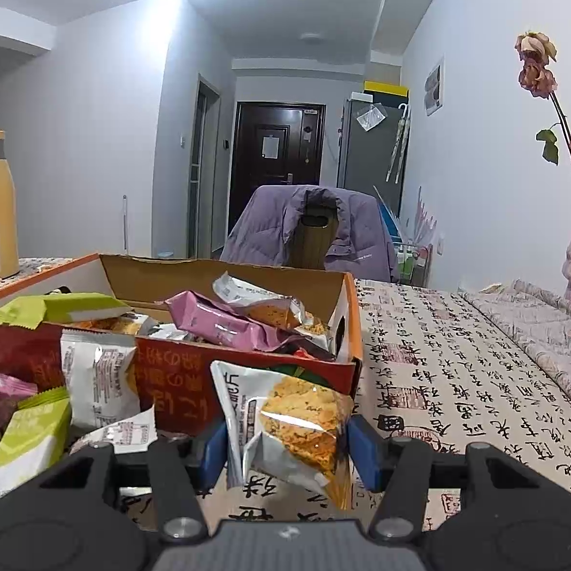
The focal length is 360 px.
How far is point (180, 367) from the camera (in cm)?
20.3
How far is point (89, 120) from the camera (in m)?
2.258
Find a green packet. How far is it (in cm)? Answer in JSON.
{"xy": [27, 312], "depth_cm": 20.8}
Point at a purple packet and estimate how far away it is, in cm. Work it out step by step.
Position in the image: (212, 321)
Edges: (165, 301), (278, 348)
Size in pixels = sqrt((278 - 165)^2 + (348 - 301)^2) = 122 px
True size ≈ 8.2 cm
Depth = focal length * true size / size in pixels = 360 * 8.2 / 122 = 24.2 cm
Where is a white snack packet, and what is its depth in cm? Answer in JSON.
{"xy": [94, 360], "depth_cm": 18.6}
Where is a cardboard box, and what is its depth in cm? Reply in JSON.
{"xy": [172, 371], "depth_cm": 20.5}
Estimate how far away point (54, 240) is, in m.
2.667
